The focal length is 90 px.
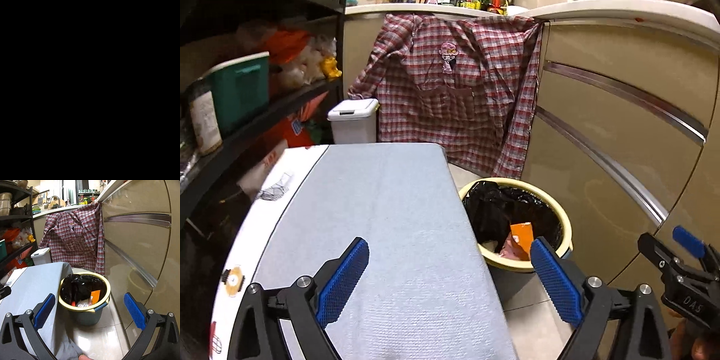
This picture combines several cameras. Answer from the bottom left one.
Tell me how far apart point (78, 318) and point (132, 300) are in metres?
0.43

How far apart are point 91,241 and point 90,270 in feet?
1.32

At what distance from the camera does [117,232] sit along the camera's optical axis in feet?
1.32

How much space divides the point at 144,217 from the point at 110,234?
0.35 meters

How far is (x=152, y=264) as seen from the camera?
7.54 inches

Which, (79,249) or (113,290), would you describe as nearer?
(113,290)

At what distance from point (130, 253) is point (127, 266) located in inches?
2.73

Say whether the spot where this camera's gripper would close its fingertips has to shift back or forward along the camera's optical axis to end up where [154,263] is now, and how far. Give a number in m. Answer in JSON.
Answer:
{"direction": "forward", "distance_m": 0.054}

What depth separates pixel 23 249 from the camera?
0.67 m

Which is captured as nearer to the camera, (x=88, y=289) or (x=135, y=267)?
(x=135, y=267)

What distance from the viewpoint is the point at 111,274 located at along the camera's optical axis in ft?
1.94

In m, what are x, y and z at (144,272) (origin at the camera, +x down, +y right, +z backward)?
(0.009, 0.175, -0.231)

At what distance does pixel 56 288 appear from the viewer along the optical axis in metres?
0.39

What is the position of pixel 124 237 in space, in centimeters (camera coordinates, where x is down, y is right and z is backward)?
(-14.3, 15.3, -33.8)

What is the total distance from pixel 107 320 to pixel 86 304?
0.20 meters

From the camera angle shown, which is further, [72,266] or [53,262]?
[72,266]

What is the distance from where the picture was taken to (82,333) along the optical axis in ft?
1.45

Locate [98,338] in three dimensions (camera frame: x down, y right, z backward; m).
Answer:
(0.431, 0.052, -0.403)

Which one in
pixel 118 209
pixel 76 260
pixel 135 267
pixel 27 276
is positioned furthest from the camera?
pixel 76 260

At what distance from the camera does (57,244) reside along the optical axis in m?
1.02

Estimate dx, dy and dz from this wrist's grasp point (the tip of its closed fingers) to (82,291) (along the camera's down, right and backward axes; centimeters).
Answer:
(10.5, -4.9, -41.3)

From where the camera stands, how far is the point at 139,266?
257mm

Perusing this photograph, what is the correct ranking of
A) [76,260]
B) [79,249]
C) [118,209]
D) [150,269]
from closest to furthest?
[150,269] < [118,209] < [79,249] < [76,260]

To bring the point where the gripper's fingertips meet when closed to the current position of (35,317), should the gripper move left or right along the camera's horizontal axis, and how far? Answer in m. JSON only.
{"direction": "left", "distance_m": 0.052}

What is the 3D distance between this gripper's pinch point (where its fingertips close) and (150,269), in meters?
0.19

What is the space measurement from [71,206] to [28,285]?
0.94m

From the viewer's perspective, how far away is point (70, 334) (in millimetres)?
429
